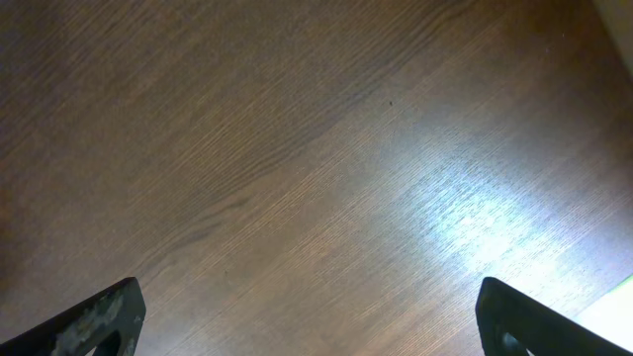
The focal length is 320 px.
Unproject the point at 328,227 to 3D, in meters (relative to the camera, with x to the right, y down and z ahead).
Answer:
(0.016, 0.052, 0.329)

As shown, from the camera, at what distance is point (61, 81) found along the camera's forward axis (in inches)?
10.72

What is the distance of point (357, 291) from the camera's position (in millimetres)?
351

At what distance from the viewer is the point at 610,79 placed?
0.322 metres

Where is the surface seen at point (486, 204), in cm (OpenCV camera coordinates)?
(18.4, 2.9, 34.1)

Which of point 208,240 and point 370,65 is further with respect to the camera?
point 208,240

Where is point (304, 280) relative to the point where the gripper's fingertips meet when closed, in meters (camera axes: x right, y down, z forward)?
(-0.010, 0.075, 0.246)

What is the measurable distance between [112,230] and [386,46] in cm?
31.2

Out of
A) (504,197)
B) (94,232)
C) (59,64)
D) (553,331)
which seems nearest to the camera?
(553,331)

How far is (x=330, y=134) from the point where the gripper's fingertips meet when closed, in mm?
226

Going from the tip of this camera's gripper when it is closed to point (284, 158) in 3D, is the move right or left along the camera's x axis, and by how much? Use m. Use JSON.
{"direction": "left", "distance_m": 0.028}

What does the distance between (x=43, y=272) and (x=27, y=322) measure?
2.35 inches

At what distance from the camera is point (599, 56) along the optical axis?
31.5cm

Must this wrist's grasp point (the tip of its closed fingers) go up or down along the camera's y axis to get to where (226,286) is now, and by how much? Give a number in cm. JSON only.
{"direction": "down", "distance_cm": 7.9}

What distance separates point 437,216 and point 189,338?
0.973 ft

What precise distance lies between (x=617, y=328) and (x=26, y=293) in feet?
2.214

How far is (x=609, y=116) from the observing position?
331 millimetres

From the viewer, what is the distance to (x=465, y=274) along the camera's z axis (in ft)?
1.181

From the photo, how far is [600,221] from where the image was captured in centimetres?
36.1

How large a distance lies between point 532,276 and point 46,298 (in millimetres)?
523

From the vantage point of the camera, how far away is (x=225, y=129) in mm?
296

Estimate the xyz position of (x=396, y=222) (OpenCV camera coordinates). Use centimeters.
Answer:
(8.6, 4.8, 33.6)

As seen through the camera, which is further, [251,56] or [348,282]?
[348,282]

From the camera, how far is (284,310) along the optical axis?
34.7cm

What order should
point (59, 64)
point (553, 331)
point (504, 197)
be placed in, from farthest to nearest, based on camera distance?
point (504, 197), point (59, 64), point (553, 331)

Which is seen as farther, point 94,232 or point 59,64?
point 94,232

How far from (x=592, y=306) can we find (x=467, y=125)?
0.291m
